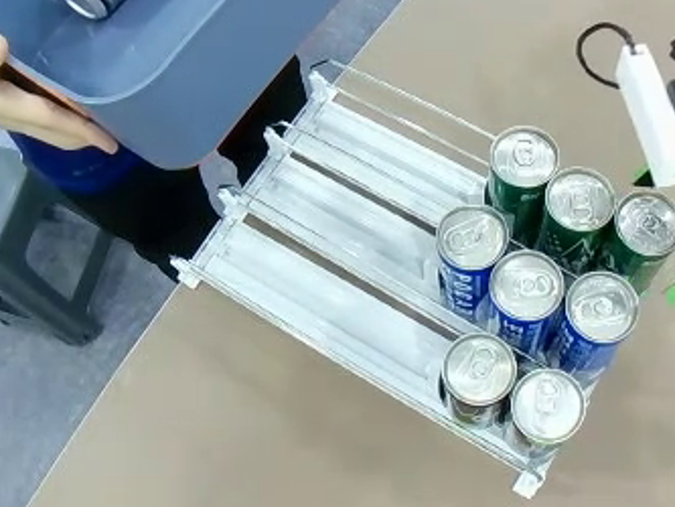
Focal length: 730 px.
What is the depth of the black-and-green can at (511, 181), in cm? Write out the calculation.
Physical span ≈ 4.2 cm
Opposite edges: (489, 175), (544, 191)
Span in the image = √((544 − 489)² + (191 − 175)²) = 57 px
Distance from the camera = focal length × physical span ÷ span in the image = 730 × 4.2 ÷ 57 = 53.8 cm
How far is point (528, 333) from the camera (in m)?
0.513
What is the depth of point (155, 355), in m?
0.661
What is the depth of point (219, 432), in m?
0.634
